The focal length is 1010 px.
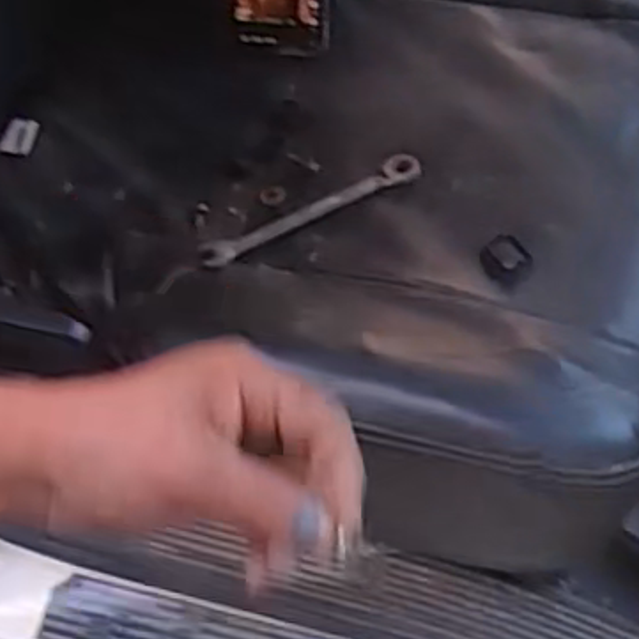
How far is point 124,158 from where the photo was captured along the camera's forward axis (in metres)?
0.74

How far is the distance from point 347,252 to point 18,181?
0.24m

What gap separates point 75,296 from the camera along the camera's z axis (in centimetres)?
64.2

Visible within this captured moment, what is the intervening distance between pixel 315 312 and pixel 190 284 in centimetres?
8.5

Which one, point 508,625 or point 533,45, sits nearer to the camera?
point 508,625

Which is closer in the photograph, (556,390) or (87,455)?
(87,455)

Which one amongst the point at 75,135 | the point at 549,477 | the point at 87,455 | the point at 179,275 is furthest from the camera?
the point at 75,135

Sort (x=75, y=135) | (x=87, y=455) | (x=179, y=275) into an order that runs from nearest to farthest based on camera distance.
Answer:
(x=87, y=455) → (x=179, y=275) → (x=75, y=135)

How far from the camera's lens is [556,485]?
22.14 inches

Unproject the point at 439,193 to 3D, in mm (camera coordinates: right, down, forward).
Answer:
(81, -85, 671)

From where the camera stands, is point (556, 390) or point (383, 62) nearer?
point (556, 390)

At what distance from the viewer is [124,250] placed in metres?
0.67

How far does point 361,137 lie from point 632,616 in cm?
38.2

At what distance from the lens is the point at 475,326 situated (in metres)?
0.59

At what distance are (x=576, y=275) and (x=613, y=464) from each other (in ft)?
0.41

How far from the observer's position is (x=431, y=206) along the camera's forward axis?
665mm

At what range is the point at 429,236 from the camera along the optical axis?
0.65 meters

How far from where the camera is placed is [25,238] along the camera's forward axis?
66.6 cm

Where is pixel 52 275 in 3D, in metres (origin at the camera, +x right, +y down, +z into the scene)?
(-0.169, -0.030, 0.651)

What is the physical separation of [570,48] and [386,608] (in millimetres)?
424

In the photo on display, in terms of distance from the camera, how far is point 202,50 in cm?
76.6

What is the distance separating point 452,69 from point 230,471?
43.2 centimetres

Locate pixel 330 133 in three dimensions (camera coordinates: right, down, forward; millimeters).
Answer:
(8, -133, 706)
